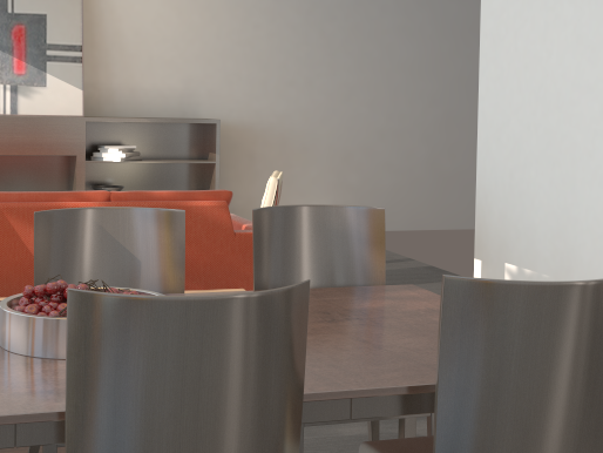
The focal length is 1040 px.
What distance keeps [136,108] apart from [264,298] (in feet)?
27.5

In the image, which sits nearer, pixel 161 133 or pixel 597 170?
pixel 597 170

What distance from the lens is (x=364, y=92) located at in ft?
35.5

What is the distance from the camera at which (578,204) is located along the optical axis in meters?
6.26

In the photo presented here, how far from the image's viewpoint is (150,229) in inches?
134

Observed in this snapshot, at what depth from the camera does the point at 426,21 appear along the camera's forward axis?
11.0m

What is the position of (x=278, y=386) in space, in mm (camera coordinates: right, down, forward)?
(-44, 303, 2018)

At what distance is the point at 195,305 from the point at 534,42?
525 cm

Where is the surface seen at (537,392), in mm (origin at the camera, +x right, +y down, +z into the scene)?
(485, 338, 2173)

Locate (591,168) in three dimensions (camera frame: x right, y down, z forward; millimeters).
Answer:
(1708, -343, 6116)

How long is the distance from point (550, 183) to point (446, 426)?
4.54 m

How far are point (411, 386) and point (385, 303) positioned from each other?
0.93 m

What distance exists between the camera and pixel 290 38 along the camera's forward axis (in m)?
10.5

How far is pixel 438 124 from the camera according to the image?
36.5 ft

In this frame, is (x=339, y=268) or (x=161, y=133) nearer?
(x=339, y=268)

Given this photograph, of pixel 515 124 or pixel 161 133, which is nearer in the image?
pixel 515 124

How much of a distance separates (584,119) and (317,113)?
4.80 meters

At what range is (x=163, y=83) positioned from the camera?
33.3ft

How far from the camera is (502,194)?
23.3ft

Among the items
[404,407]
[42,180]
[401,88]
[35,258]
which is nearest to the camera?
[404,407]

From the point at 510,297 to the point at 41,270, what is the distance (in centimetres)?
165

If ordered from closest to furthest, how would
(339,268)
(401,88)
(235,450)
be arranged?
1. (235,450)
2. (339,268)
3. (401,88)

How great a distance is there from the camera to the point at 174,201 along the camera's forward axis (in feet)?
17.7
